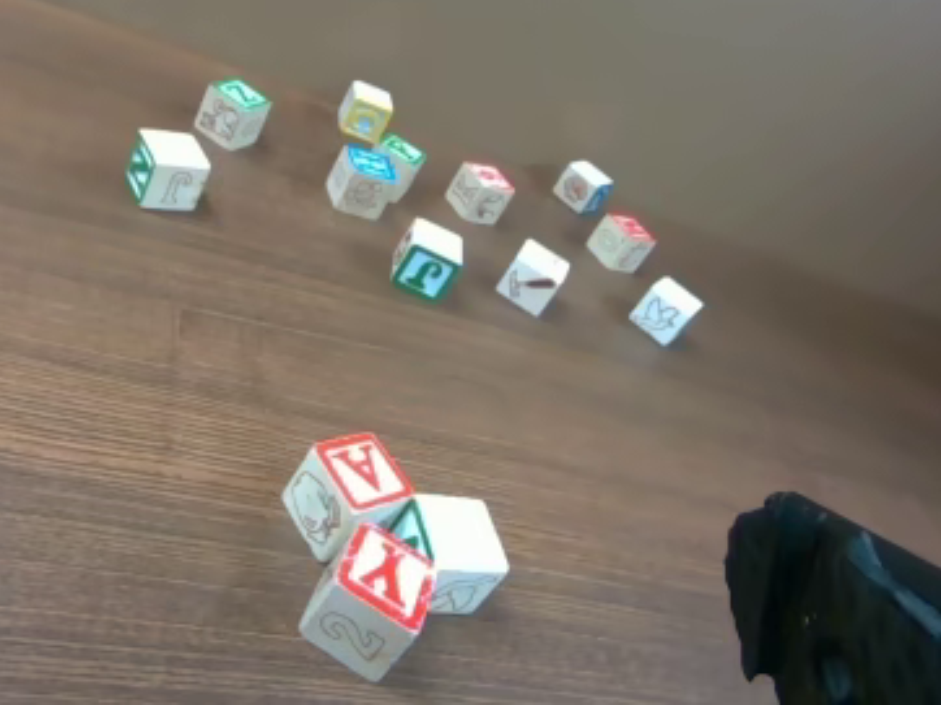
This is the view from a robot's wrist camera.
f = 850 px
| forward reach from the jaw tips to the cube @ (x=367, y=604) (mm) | 109 |
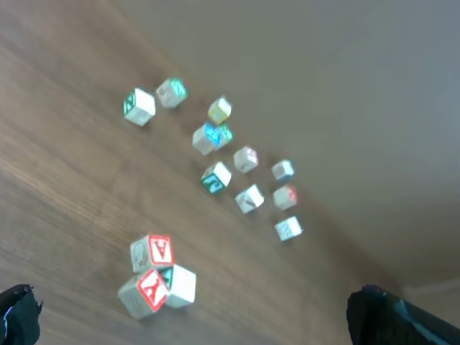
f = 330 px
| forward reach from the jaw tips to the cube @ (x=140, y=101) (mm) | 346 |
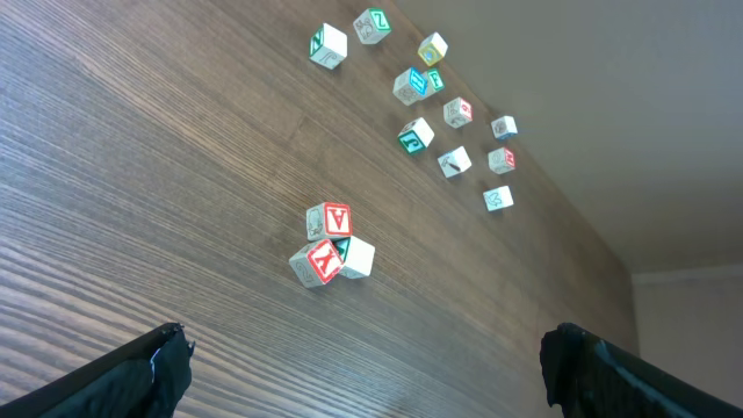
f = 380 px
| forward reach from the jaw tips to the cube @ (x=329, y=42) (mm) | 357 |
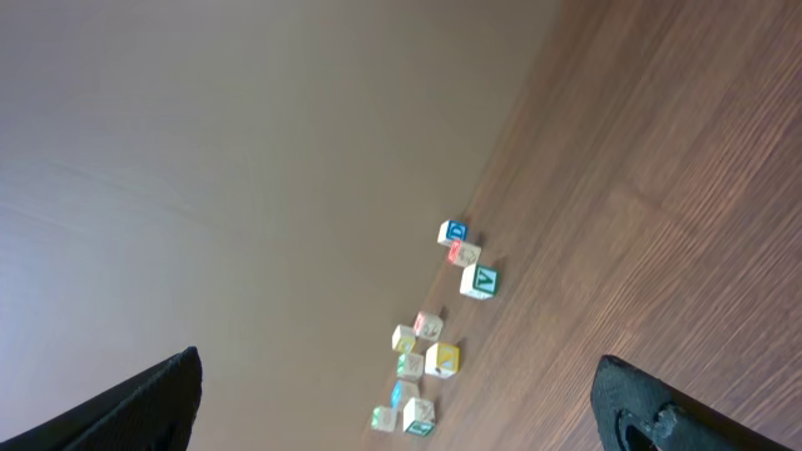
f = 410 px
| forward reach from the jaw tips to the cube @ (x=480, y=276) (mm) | 311 |
